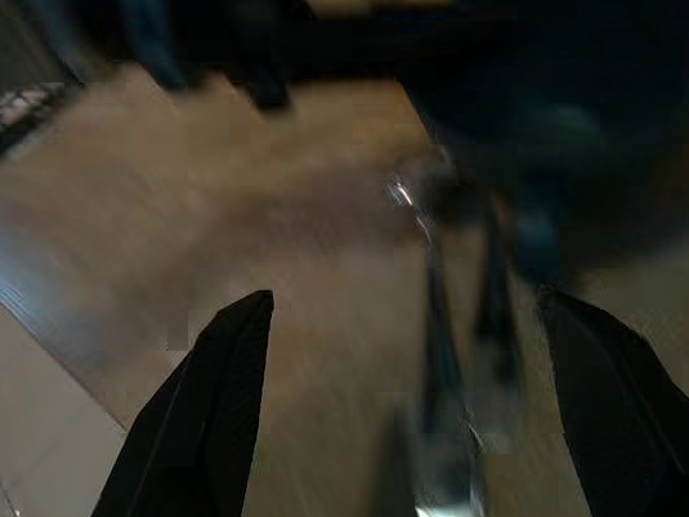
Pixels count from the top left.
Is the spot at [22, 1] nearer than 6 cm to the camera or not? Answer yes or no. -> no
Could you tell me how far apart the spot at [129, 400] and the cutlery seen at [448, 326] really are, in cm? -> 14.3
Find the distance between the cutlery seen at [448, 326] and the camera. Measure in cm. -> 18.8
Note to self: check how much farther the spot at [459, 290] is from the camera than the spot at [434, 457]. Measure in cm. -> 3.5
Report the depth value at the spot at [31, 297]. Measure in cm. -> 33.0
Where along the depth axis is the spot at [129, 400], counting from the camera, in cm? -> 23.1
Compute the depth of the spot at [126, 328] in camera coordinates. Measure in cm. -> 27.1
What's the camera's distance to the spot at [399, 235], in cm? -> 23.2
